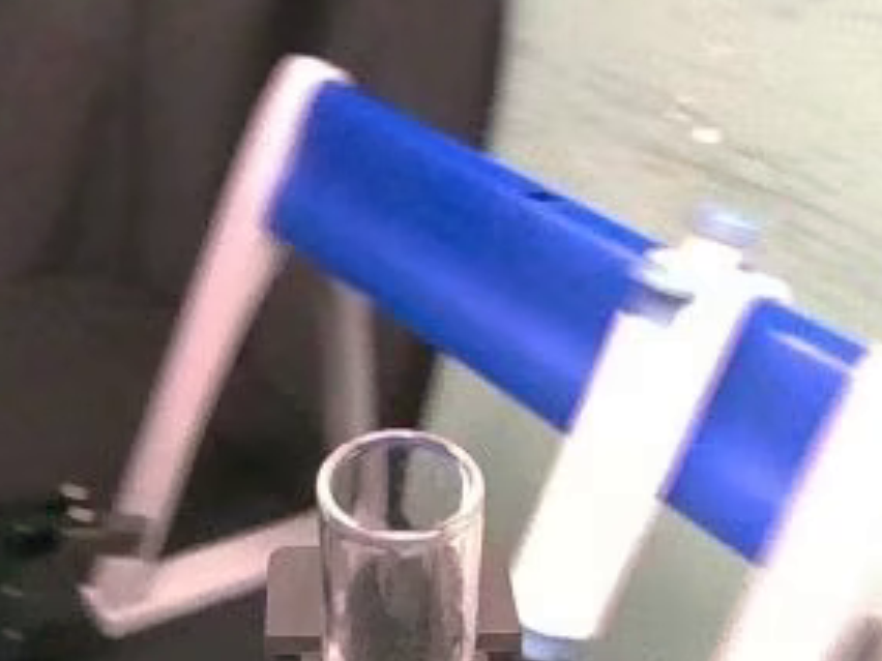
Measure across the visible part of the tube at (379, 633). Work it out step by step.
Physical span: about 1.6 cm
Edges: (324, 633), (473, 633)
Apparent span = 473 - 324 = 149 px
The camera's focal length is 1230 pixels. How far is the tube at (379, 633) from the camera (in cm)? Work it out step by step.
Distance = focal length * physical span / apparent span = 1230 * 1.6 / 149 = 13.2 cm
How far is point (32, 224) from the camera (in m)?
0.898
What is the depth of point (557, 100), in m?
0.969
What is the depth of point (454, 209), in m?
0.459
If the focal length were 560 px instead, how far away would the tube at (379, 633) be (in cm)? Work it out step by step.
Distance = focal length * physical span / apparent span = 560 * 1.6 / 149 = 6.0 cm
